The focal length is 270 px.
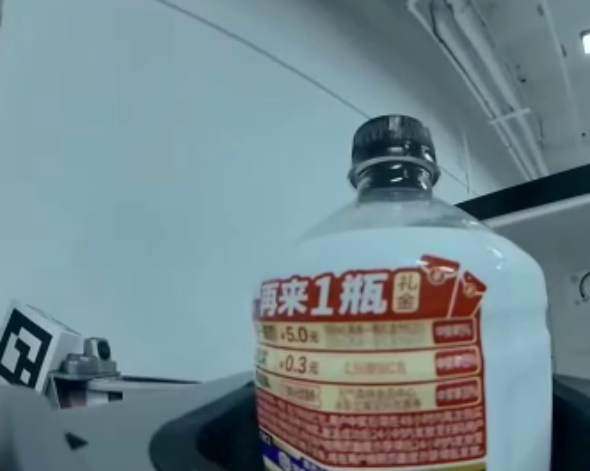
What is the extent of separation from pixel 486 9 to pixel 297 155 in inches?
94.51

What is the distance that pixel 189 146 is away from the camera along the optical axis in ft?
2.637

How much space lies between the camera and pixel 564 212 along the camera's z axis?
4.70 inches

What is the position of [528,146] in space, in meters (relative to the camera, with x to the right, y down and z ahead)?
(2.428, -1.031, 2.070)

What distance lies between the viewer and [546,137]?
111.47 inches

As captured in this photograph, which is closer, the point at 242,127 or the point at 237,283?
the point at 237,283

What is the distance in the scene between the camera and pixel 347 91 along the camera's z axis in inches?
49.80

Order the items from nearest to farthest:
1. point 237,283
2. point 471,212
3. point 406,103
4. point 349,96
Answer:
point 471,212 < point 237,283 < point 349,96 < point 406,103

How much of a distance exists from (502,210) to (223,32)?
115.3 cm

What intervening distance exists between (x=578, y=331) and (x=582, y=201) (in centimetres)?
24.1

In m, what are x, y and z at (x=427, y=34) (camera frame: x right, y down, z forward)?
(0.989, -1.788, 1.821)

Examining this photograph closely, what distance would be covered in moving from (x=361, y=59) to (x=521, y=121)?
1700 mm

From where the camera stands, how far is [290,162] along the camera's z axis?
1.003 metres

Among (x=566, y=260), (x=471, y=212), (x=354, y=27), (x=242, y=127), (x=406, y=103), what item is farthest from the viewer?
(x=406, y=103)

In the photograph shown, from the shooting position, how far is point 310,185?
103.3 cm

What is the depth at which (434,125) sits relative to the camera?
179.8cm

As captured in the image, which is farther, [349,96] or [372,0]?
[372,0]

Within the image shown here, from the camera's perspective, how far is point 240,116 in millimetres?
920

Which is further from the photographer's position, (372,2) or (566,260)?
(372,2)

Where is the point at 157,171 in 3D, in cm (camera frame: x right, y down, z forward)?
(-37.3, -16.4, 73.8)

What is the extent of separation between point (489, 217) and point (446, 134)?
2.199m

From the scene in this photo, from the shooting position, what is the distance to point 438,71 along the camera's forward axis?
200.6 centimetres

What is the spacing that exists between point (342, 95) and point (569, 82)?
2140mm
